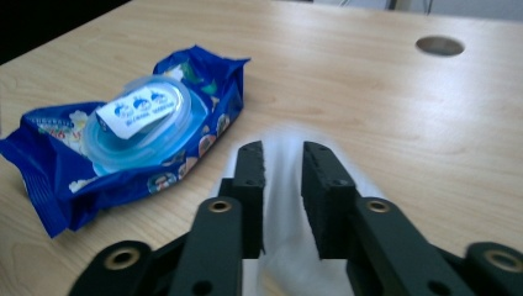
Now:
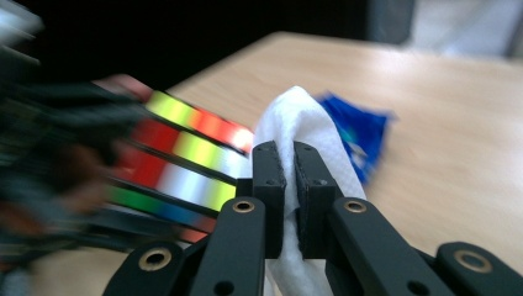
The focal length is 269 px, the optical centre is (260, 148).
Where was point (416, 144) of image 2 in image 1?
[280, 89]
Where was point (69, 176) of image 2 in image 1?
out of view
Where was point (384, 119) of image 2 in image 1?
[238, 64]
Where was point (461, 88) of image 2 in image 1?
[326, 31]
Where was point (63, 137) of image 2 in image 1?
out of view
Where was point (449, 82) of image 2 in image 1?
[316, 26]
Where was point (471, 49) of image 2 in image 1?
[364, 6]
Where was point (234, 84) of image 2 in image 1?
[99, 45]
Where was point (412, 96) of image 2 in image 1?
[282, 43]
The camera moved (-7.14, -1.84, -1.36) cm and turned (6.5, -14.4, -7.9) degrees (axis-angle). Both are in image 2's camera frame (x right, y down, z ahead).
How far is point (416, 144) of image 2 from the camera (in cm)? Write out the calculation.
Match in image 1: (280, 89)
Lens distortion: small
With the camera's turn undone = (280, 89) rotated by (-6.5, 14.4, 7.9) degrees = (356, 126)
Disparity in x = 356 − 416 = -60 px
Pixels from centre = 356 − 260 = 96 px
Depth = (focal length × move right − pixels from centre × move ahead) / disparity = (269 × (-7.14) − 96 × (-1.36)) / (-60) = (-1920.66 − (-130.56)) / (-60) = -1790.1 / (-60) = 29.8 cm
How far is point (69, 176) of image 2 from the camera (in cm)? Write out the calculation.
Match in image 1: out of view, so can't triangulate
Depth by eye ≈ 15.9 cm
